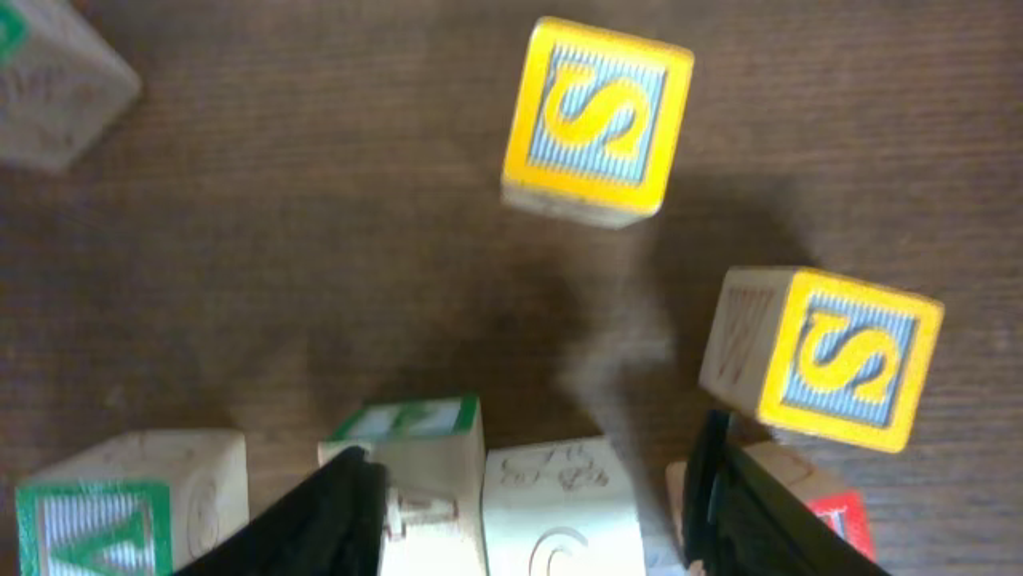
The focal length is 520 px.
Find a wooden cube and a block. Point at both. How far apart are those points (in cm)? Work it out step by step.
Wooden cube: at (421, 437), depth: about 10.0 cm
Block: at (605, 79), depth: about 9.6 cm
Offset across the image: about 7.6 cm
Depth offset = 10.0 - 9.6 = 0.4 cm
Distance = sqrt(offset across the image^2 + depth offset^2) = sqrt(7.6^2 + 0.4^2) = 7.6 cm
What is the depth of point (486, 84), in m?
0.126
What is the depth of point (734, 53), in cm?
12.6
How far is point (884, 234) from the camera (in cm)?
12.8
